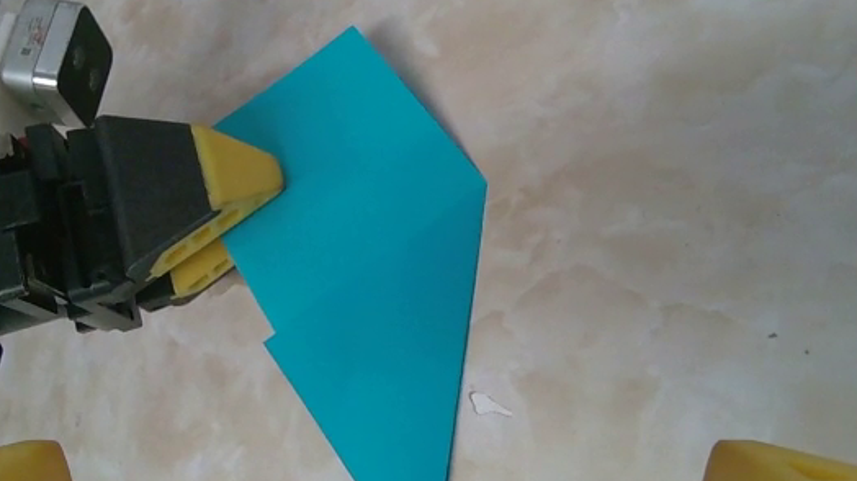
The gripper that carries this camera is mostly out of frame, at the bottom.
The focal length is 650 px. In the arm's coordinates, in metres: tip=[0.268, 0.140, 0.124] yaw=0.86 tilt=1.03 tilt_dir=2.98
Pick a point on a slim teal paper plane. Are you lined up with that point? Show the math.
Slim teal paper plane: pixel (357, 264)
Spot straight below the gripper: (659, 473)
Gap right in the image ≈ -0.092 m
Gap up in the image ≈ 0.074 m
Image right, in the arm's axes = (cos(yaw), sin(yaw)) = (cos(0.86), sin(0.86)) = (0.652, 0.758)
Image up, in the arm's axes = (-sin(yaw), cos(yaw)) = (-0.758, 0.652)
Move = gap right × image right + gap up × image up = -0.092 × (0.652, 0.758) + 0.074 × (-0.758, 0.652) = (-0.116, -0.021) m
Goal = tip + move = (0.268, 0.140) + (-0.116, -0.021) = (0.152, 0.119) m
Distance to move = √((-0.116)² + (-0.021)²) = 0.118 m
Lined up (within 0.02 m)? 0.118 ≥ 0.02, so no
